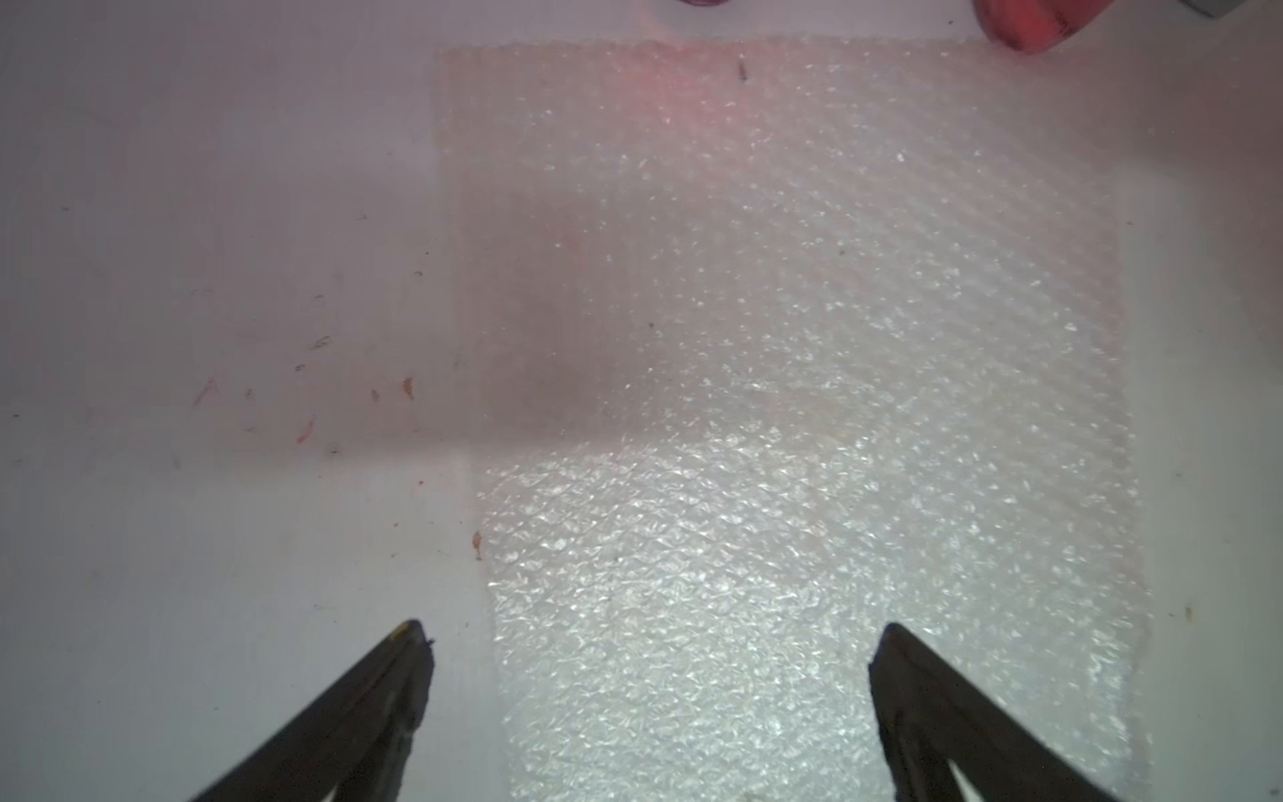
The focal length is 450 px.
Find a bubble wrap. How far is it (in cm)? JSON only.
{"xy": [786, 243], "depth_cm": 19.1}
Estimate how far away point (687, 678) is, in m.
0.188
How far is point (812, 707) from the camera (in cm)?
19.7
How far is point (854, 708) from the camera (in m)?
0.200
